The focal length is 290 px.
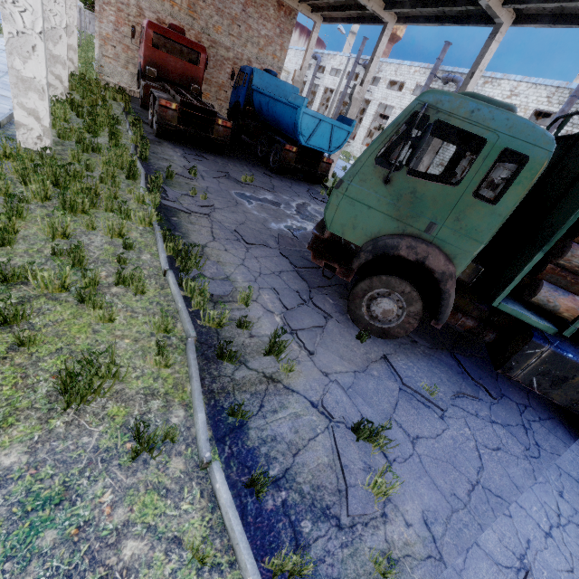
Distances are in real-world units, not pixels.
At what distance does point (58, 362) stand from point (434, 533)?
4.15 metres

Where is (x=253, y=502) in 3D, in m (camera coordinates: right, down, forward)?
(-0.31, 1.88, 2.55)

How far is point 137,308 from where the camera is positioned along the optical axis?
3.91 meters

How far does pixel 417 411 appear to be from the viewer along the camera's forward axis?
165 inches

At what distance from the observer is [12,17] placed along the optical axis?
546 centimetres

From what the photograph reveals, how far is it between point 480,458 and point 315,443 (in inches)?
96.2

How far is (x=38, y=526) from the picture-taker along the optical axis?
6.53 feet

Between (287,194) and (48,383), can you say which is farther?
(287,194)

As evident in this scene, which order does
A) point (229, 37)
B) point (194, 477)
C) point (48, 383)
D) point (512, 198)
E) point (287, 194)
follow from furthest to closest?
1. point (229, 37)
2. point (287, 194)
3. point (512, 198)
4. point (48, 383)
5. point (194, 477)

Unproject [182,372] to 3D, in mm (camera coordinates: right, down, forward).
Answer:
(-1242, 959, 3354)

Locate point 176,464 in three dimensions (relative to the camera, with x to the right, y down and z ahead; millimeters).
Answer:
(-1004, 1560, 2580)

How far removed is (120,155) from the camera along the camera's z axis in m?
7.42

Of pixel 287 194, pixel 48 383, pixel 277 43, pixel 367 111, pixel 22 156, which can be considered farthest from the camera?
pixel 367 111

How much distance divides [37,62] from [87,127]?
313cm

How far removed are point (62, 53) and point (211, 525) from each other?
47.8 feet

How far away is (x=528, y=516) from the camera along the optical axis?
3420 mm

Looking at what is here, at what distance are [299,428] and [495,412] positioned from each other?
3.66 metres

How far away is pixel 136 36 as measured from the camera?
15977 millimetres

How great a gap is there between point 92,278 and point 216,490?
3270 millimetres

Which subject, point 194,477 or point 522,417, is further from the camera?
point 522,417

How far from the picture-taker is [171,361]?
3.42 metres

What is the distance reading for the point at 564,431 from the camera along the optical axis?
506 cm
